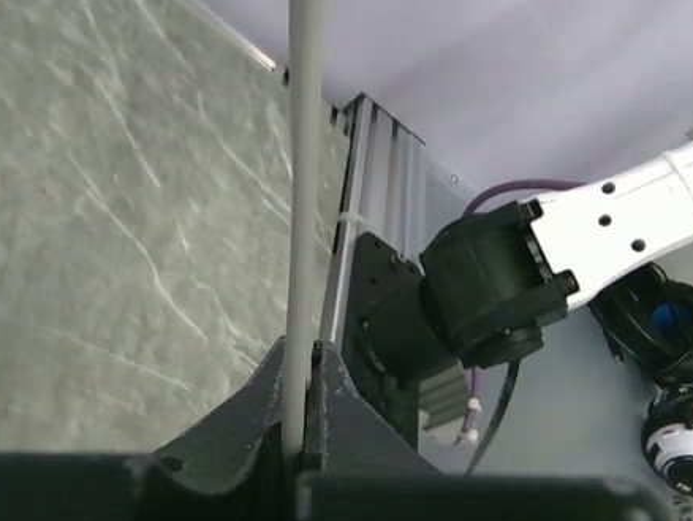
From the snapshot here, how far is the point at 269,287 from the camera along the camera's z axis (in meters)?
0.415

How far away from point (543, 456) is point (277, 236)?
0.312 meters

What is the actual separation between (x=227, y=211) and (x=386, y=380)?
6.33 inches

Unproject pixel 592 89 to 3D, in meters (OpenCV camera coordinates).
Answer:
(0.241, -0.167, 0.613)

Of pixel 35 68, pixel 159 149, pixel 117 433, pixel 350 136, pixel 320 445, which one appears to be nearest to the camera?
pixel 320 445

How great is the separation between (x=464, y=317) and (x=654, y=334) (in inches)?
19.94

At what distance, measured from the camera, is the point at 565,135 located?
0.654m

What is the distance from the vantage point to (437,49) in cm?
59.7

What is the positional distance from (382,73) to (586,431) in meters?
0.413

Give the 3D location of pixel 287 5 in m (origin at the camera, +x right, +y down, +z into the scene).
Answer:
(-0.055, -0.235, 0.578)

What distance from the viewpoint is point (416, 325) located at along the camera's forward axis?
411 millimetres

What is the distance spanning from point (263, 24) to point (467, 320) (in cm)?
37.0

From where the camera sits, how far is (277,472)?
0.243 ft

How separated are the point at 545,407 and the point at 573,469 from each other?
0.199ft

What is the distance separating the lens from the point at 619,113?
24.78 inches

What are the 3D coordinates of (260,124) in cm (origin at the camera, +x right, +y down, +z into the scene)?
(-6.9, -10.8, 49.7)

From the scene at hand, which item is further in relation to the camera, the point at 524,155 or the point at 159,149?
the point at 524,155

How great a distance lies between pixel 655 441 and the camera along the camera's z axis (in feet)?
2.176

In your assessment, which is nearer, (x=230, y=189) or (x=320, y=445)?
(x=320, y=445)

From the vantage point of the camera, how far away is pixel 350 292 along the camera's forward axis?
18.14 inches

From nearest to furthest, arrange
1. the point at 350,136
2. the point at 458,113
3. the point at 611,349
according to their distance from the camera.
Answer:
the point at 350,136 → the point at 458,113 → the point at 611,349

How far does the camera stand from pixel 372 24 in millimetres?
584

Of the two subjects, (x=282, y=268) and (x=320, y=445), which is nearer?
(x=320, y=445)
